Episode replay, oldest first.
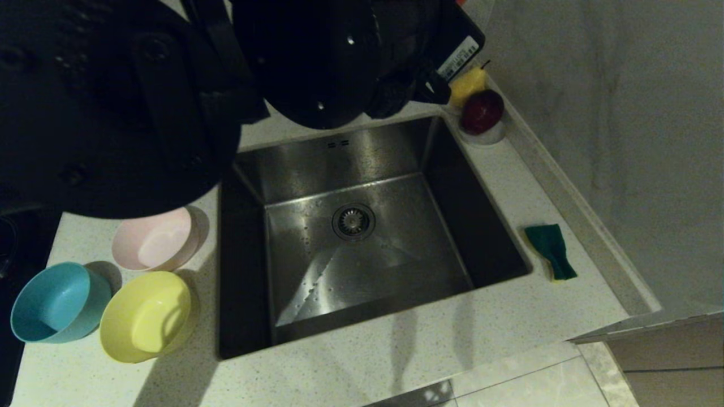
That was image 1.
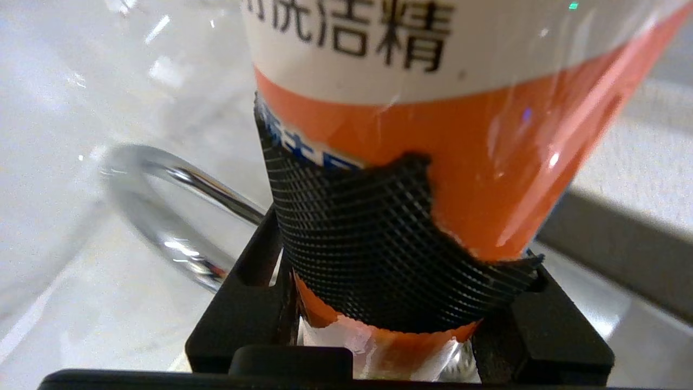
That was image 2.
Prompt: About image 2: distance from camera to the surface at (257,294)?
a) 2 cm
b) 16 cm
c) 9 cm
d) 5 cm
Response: c)

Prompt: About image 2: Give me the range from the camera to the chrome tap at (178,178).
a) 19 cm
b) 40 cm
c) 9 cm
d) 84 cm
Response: b)

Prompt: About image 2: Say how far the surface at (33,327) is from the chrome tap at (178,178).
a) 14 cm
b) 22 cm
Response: b)

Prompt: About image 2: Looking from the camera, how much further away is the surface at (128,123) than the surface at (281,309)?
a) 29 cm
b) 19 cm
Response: a)

